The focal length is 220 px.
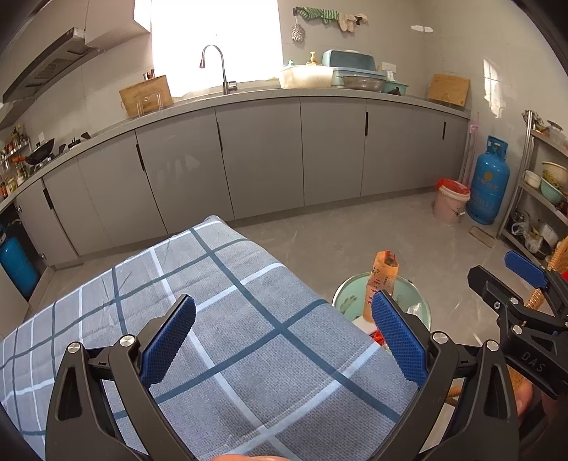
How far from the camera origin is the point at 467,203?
50.26 inches

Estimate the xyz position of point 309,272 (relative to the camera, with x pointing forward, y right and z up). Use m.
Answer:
(1.020, 0.132, -0.187)

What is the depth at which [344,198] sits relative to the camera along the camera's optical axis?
54.32 inches

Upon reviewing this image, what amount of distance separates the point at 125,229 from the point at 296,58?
65.67 inches

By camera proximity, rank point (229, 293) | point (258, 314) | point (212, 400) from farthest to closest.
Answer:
point (229, 293)
point (258, 314)
point (212, 400)

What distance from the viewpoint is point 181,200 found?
1.11 metres

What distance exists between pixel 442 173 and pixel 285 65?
1551 millimetres

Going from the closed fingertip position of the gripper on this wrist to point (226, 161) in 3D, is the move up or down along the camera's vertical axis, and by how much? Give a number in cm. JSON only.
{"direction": "up", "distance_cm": 40.2}

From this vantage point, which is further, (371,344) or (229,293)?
(229,293)

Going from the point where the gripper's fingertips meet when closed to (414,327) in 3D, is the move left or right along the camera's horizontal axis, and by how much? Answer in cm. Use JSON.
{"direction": "right", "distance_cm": 5.5}

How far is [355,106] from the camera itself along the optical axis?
1031mm

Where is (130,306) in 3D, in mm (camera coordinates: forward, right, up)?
(298, -261, -128)

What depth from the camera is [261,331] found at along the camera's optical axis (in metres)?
0.27

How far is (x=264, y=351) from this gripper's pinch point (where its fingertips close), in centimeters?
16.5

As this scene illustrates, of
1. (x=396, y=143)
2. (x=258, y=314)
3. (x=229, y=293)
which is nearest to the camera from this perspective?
(x=258, y=314)

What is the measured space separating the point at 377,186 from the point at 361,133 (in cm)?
41.8

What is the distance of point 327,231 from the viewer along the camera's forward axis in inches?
49.52

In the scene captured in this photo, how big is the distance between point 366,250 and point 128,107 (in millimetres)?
1774

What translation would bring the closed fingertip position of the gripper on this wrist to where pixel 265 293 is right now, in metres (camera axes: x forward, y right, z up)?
(0.193, -0.024, -0.056)

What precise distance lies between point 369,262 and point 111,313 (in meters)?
1.06

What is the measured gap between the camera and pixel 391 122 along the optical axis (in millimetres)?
1127

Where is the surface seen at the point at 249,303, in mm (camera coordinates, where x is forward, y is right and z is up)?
(311, -47, -104)

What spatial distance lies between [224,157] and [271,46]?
0.98 meters

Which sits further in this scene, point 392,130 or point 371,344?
point 392,130

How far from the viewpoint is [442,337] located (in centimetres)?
6.2

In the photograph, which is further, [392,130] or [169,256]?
[392,130]

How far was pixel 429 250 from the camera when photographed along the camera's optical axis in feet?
3.43
